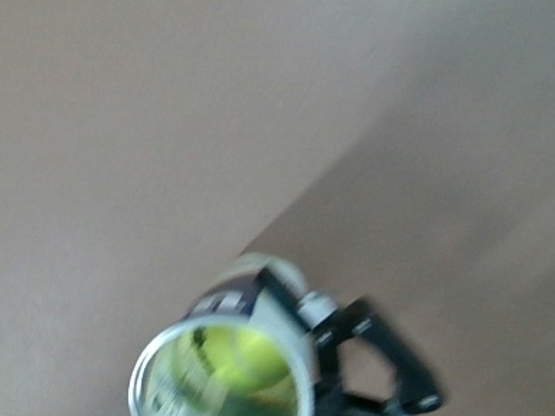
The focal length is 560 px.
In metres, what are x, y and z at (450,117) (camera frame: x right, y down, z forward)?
(0.122, -0.064, 0.413)

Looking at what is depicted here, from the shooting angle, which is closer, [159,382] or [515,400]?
[159,382]

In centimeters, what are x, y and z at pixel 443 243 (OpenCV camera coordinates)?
(12.1, 2.7, 42.7)

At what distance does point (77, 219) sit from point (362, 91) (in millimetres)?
239

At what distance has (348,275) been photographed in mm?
432

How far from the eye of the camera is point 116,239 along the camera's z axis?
0.43m

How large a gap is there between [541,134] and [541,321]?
13.9cm

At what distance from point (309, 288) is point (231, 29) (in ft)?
0.66

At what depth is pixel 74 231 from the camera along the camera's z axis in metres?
0.43

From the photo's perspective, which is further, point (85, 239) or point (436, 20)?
point (85, 239)

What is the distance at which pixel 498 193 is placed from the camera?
1.379 feet

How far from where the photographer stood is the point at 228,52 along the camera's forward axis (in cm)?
40.9

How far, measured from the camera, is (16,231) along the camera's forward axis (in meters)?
0.43

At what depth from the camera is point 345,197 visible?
423 mm

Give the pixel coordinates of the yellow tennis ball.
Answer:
[241,360]

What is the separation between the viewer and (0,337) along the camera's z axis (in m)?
0.45

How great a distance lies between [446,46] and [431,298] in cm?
18.3

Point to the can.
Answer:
[219,408]
